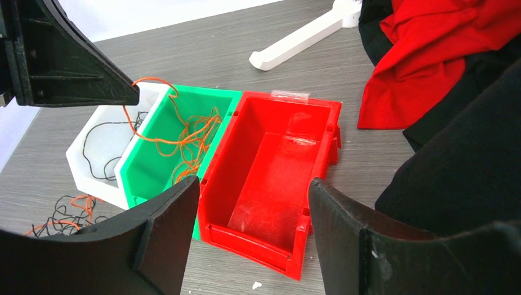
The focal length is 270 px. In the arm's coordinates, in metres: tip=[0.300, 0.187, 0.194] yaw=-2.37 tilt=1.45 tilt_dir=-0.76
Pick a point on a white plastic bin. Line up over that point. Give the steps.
White plastic bin: pixel (111, 135)
Where the gripper would land: (293, 232)
Error right in the picture ~ -0.292 m
Error up in the picture ~ 0.189 m
Picture right, in the arm's axes = (cos(yaw), sin(yaw)) = (cos(-2.37), sin(-2.37)) = (-0.717, -0.697)
Picture up, in the arm's axes = (-sin(yaw), cos(yaw)) = (0.697, -0.717)
Move = error right * picture right + error up * picture up = -0.292 * (-0.717, -0.697) + 0.189 * (0.697, -0.717) = (0.341, 0.068) m
New position = tip + move = (0.300, 0.187) + (0.341, 0.068) = (0.641, 0.255) m
Distance to move = sqrt(0.341**2 + 0.068**2) = 0.348 m
Lined up before moving (within 0.02 m)? 0.348 >= 0.02, so no
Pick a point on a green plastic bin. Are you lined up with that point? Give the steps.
Green plastic bin: pixel (147, 168)
Where the gripper would land: (293, 232)
Error right in the picture ~ -0.195 m
Error up in the picture ~ 0.108 m
Picture right, in the arm's axes = (cos(yaw), sin(yaw)) = (cos(-2.37), sin(-2.37)) = (-0.717, -0.697)
Picture up, in the arm's axes = (-sin(yaw), cos(yaw)) = (0.697, -0.717)
Move = error right * picture right + error up * picture up = -0.195 * (-0.717, -0.697) + 0.108 * (0.697, -0.717) = (0.215, 0.058) m
New position = tip + move = (0.300, 0.187) + (0.215, 0.058) = (0.515, 0.245) m
Distance to move = sqrt(0.215**2 + 0.058**2) = 0.223 m
Lined up (within 0.02 m)? 0.223 >= 0.02, so no
